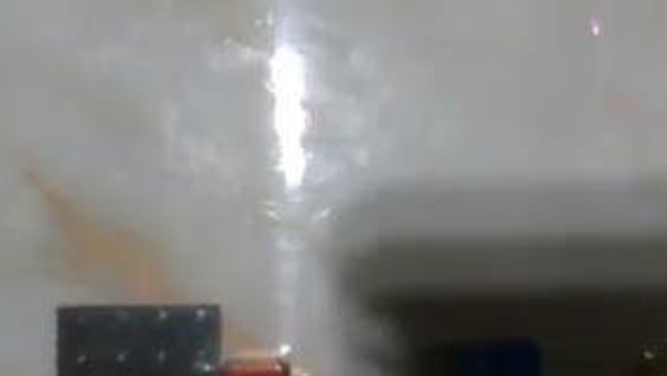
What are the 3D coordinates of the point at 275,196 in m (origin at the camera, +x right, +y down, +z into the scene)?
(-0.012, 0.002, 0.213)

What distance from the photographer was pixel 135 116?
8.37 inches

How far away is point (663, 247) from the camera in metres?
0.214

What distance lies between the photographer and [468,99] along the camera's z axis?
0.701ft

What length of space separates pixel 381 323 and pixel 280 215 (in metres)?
0.030

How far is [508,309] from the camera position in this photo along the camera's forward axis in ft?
0.699

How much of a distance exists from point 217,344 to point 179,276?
1.6cm

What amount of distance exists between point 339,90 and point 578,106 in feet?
0.158

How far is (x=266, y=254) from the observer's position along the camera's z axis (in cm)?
21.2

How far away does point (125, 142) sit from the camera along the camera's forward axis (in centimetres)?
21.2

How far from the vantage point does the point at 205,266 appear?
0.212m

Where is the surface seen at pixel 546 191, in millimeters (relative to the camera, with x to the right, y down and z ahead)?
(43, 1, 213)

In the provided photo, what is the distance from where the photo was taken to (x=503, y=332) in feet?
0.698

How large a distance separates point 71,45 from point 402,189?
72 mm

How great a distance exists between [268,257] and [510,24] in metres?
0.067

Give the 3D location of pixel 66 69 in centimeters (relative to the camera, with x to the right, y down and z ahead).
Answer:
(-5.3, -2.4, 21.3)

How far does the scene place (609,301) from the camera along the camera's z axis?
0.213 m
